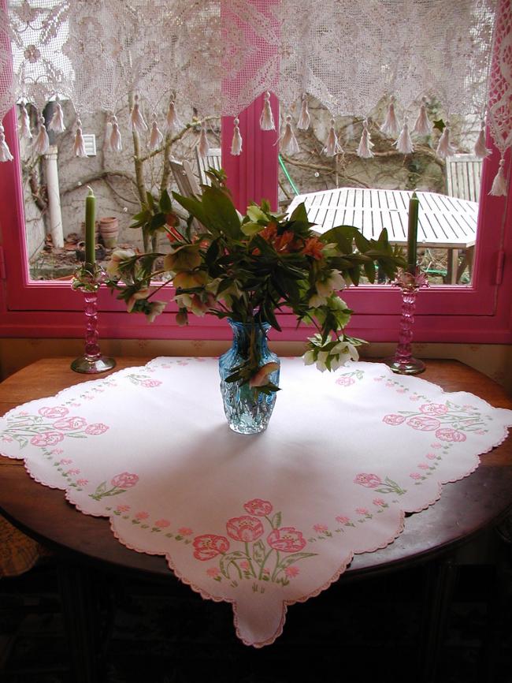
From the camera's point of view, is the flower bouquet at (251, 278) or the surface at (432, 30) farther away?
the surface at (432, 30)
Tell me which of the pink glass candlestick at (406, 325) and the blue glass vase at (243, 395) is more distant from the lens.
the pink glass candlestick
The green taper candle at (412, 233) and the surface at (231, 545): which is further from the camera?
the green taper candle at (412, 233)
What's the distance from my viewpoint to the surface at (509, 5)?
1.91 metres
